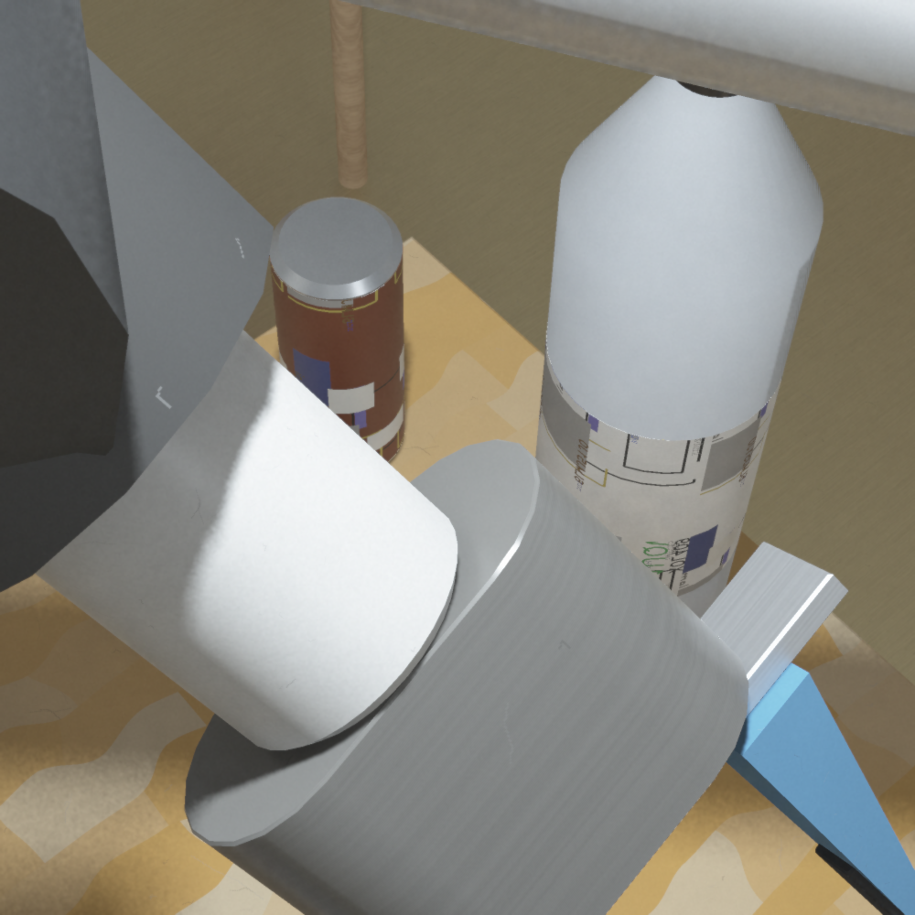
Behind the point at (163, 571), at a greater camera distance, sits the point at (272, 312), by 1.451m.
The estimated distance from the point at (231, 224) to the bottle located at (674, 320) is 0.364m.
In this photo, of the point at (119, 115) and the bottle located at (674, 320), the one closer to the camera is the point at (119, 115).
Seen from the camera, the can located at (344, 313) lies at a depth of 0.741m.
